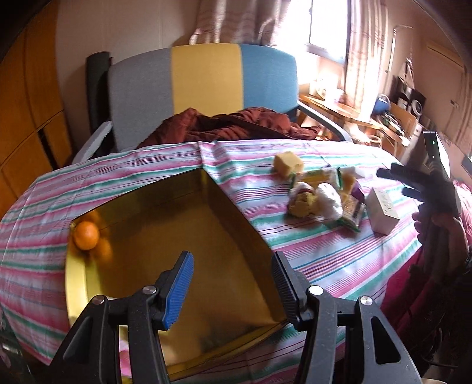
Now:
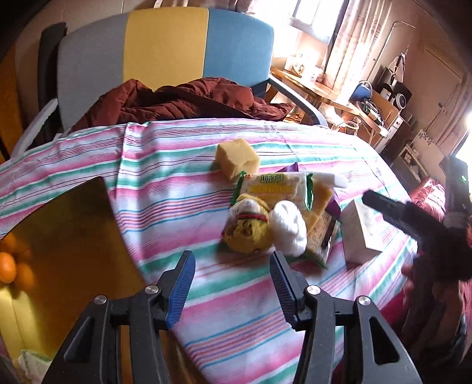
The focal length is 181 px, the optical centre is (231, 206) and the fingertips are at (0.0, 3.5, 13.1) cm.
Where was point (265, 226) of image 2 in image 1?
[315, 197]
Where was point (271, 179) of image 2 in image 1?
[313, 173]
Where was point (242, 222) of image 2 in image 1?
[300, 195]
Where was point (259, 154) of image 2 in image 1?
[302, 161]
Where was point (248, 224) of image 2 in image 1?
[305, 195]
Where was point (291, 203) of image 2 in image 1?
[328, 184]
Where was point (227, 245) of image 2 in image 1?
[291, 213]
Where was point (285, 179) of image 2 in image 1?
[323, 172]
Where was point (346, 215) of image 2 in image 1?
[368, 199]
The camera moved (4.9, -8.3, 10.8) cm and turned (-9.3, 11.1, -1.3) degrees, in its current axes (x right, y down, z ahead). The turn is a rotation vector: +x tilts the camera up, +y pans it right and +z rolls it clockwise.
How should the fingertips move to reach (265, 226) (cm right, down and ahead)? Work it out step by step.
In image 1: (315, 197)
Lens distortion: small
With the camera's turn undone = (315, 197) rotated by (9.3, -11.1, 1.3) degrees = (277, 170)
Parallax in y = 170 - 226 = -56 px
Pixels from centre = 170 - 206 = -36 px
Depth = (focal length * move down - pixels from centre * move ahead) / parallax = (181 * (-8.3) - (-36) * 10.8) / (-56) = (-1502.3 - (-388.8)) / (-56) = -1113.5 / (-56) = 19.9 cm
Right of the camera = (x - centre x) * depth / focal length = (265 - 231) * 19.9 / 181 = 3.7 cm
Down from the camera = (y - centre y) * depth / focal length = (226 - 206) * 19.9 / 181 = 2.2 cm
Offset = (right, down, depth) - fingertips = (3.7, 2.2, 19.9) - (0.0, 3.5, 13.1) = (3.7, -1.3, 6.8) cm
Is that point where the fingertips would close? no
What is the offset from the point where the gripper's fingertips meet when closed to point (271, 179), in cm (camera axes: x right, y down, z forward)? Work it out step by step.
In image 1: (313, 173)
Lens distortion: too large to triangulate
Depth: about 23.9 cm
Right of the camera = (x - centre x) * depth / focal length = (271 - 231) * 23.9 / 181 = 5.3 cm
Down from the camera = (y - centre y) * depth / focal length = (179 - 206) * 23.9 / 181 = -3.6 cm
Offset = (right, down, depth) - fingertips = (5.3, -3.6, 23.9) - (0.0, 3.5, 13.1) = (5.3, -7.1, 10.8) cm
Is that point where the fingertips would close? no
